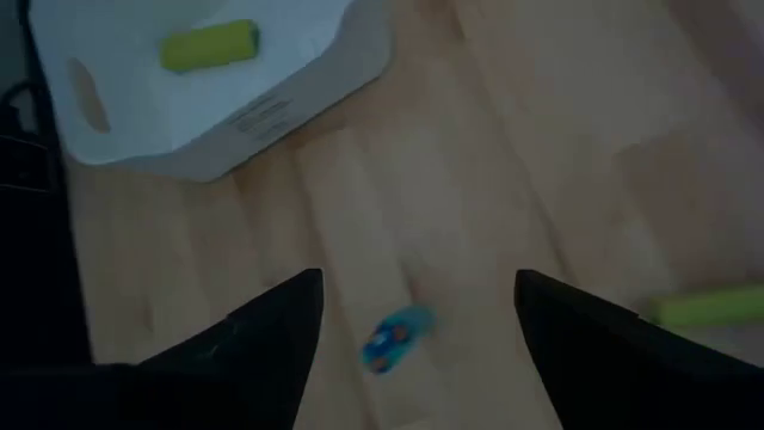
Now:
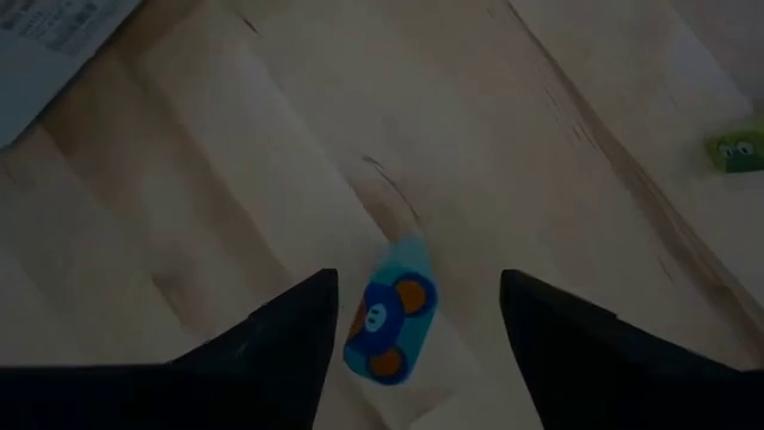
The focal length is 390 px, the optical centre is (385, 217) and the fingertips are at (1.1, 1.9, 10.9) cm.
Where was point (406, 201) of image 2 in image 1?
[432, 282]
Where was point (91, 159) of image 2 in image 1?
[253, 201]
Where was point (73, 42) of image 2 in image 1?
[267, 136]
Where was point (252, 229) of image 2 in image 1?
[330, 270]
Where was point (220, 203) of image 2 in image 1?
[315, 249]
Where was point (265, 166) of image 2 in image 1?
[350, 235]
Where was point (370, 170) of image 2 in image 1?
[415, 257]
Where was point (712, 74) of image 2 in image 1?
[657, 257]
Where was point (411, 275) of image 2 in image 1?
[406, 322]
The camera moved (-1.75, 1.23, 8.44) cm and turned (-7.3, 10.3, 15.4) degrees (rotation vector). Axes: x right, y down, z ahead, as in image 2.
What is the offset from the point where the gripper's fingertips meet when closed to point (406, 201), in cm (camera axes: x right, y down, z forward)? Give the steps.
Match in image 1: (432, 282)
Lens distortion: small
Without the rotation = (432, 282) rotated by (7.3, -10.3, -15.4) degrees = (371, 227)
Shift in x = 371 - 406 = -35 px
Pixels from centre = 371 - 385 = -14 px
Depth = (focal length * move right - pixels from centre * move ahead) / shift = (390 * (-1.75) - (-14) * 8.44) / (-35) = (-682.5 - (-118.16)) / (-35) = -564.34 / (-35) = 16.1 cm
Right of the camera = (x - centre x) * depth / focal length = (406 - 385) * 16.1 / 390 = 0.9 cm
Down from the camera = (y - centre y) * depth / focal length = (201 - 217) * 16.1 / 390 = -0.7 cm
From the fingertips = (right, down, depth) - fingertips = (0.9, -0.7, 16.1) - (1.1, 1.9, 10.9) = (-0.2, -2.6, 5.2) cm
Between the fingers? no
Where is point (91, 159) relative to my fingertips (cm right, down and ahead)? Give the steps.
Match in image 1: (253, 201)
Lens distortion: small
Without the rotation = (253, 201) rotated by (7.3, -10.3, -15.4) degrees = (162, 197)
Shift in x = 162 - 91 = 71 px
Pixels from centre = 162 - 385 = -223 px
Depth = (focal length * move right - pixels from centre * move ahead) / shift = (390 * (-1.75) - (-223) * 8.44) / 71 = (-682.5 - (-1882.12)) / 71 = 1199.62 / 71 = 16.9 cm
Right of the camera ~ -12.9 cm
Down from the camera ~ -2.5 cm
From the fingertips = (right, down, depth) - fingertips = (-12.9, -2.5, 16.9) - (1.1, 1.9, 10.9) = (-14.0, -4.4, 6.0) cm
Between the fingers? no
